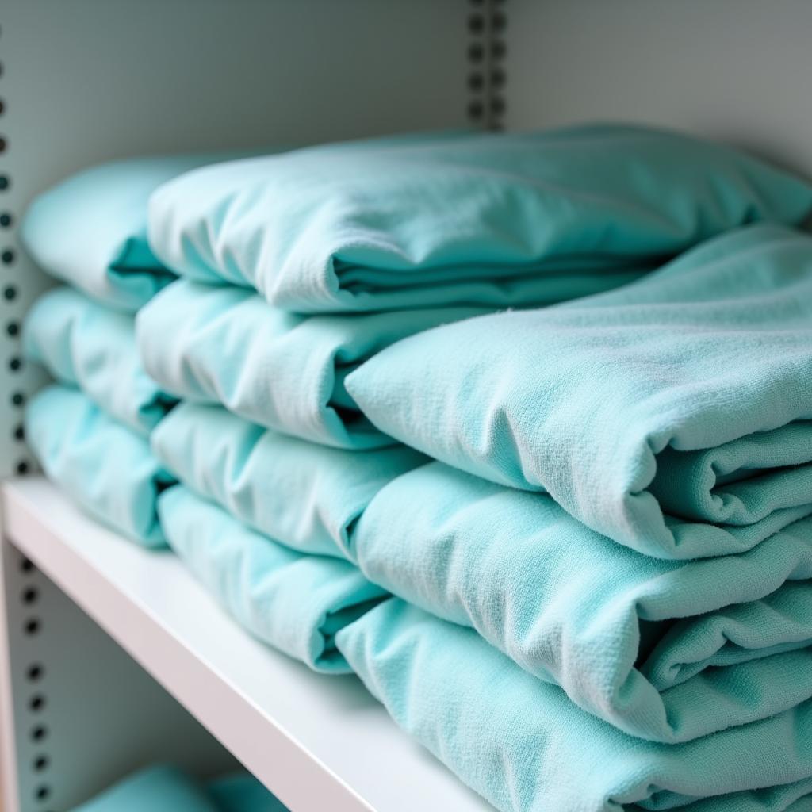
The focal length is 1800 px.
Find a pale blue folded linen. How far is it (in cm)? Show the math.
Pixel: (270, 358)
Opposite edges: (139, 338), (482, 311)
Size in the image = √((482 - 139)² + (338 - 311)²) = 344 px
Actual size ≈ 26.0 cm
Distance = focal length · actual size / size in the image = 1800 · 26.0 / 344 = 136.0 cm
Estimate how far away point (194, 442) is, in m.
1.500
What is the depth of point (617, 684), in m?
1.041
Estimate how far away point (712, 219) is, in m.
1.524
